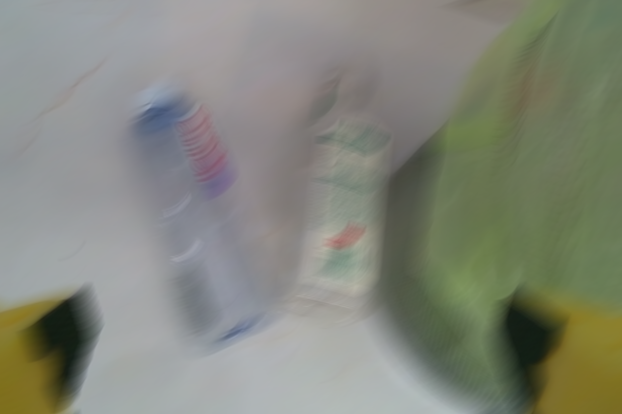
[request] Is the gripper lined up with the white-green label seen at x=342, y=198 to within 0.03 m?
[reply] No.
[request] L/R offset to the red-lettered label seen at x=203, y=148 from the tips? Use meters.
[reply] Left: 0.055 m.
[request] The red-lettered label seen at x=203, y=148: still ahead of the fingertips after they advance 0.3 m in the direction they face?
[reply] No.
